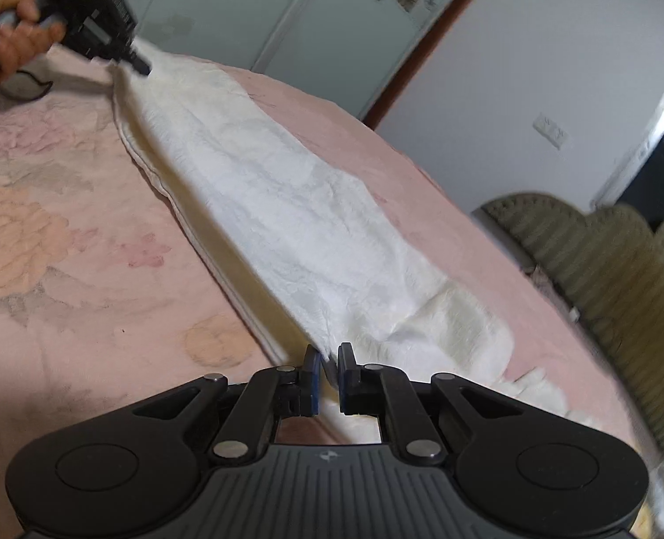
> Which one's nearer, pixel (582, 149) or pixel (400, 123)?
pixel (582, 149)
> Where along the depth axis is pixel (237, 365), counting from the camera? I need it in m. No need to be exact.
0.15 metres
> Identify whichever of pixel (268, 331) and pixel (592, 268) lies farther from the camera.
pixel (592, 268)
> From where this photo was taken, how far away is pixel (444, 73)? I need it in m. No need to be exact.
1.41 metres
> How far apart are pixel (400, 123) and pixel (444, 73) in real space, point to point? I need it in m. No need to be exact.
0.37 metres
